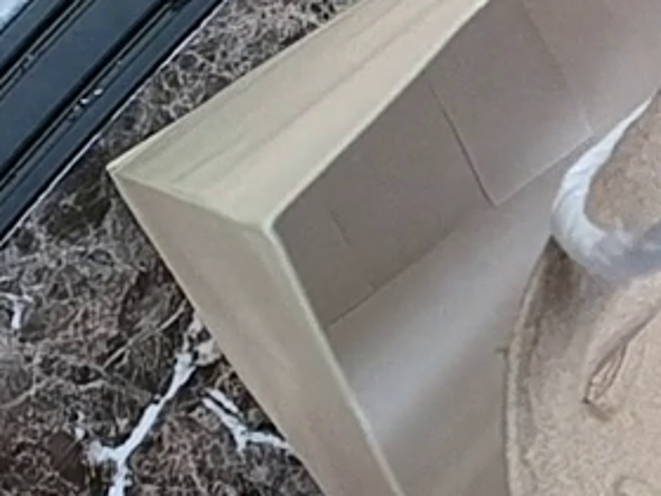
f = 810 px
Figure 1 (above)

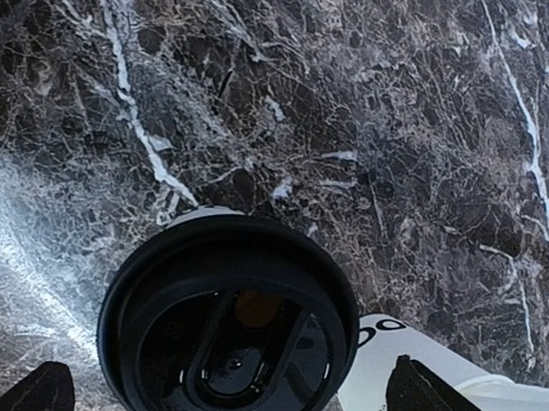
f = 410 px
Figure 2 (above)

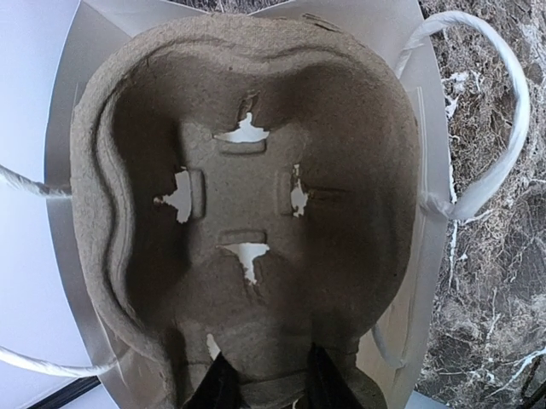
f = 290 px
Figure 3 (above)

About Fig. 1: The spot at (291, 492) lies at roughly 36 centimeters from the camera.
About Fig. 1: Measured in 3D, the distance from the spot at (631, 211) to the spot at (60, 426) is 29 centimeters.
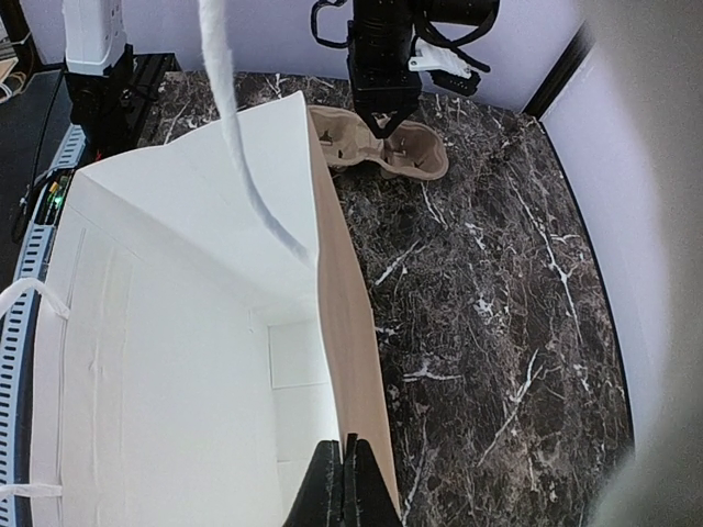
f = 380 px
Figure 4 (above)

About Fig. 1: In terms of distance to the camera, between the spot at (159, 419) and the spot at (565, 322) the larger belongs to the spot at (159, 419).
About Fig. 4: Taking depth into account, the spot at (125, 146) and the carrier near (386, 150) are 36 centimeters apart.
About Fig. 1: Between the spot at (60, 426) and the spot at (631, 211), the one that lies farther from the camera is the spot at (60, 426).
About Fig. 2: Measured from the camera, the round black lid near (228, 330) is 12 centimeters away.
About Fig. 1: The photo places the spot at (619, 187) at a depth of 9 centimeters.
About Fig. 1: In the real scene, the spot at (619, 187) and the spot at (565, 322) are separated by 2 centimeters, point to point.
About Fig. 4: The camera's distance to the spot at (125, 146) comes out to 44 centimeters.
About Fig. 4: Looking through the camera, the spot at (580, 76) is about 56 centimeters away.
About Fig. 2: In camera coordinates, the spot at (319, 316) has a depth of 12 centimeters.
